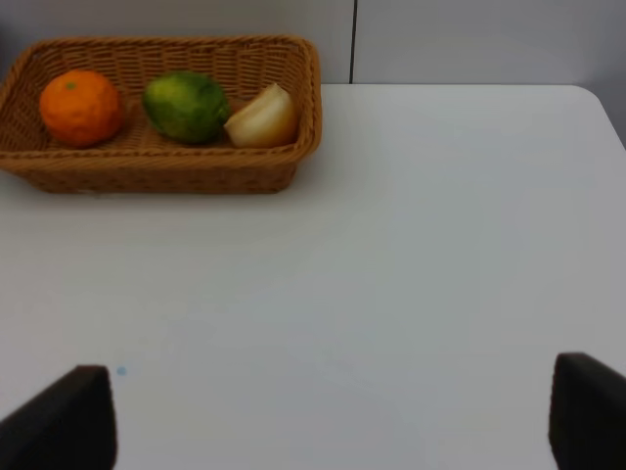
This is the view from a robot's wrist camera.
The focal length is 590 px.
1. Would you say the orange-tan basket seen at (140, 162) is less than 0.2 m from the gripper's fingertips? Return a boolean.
False
